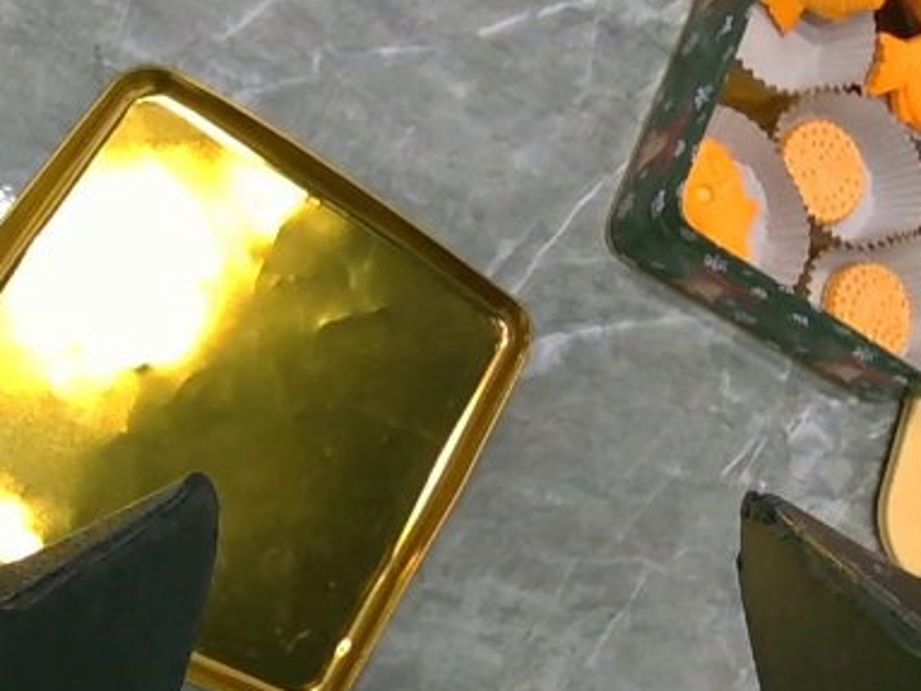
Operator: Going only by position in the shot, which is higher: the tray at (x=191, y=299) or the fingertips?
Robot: the tray at (x=191, y=299)
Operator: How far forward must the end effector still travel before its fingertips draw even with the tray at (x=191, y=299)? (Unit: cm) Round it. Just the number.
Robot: 15
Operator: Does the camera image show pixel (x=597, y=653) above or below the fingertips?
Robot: below
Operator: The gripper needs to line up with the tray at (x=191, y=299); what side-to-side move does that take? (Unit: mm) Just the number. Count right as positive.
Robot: -109
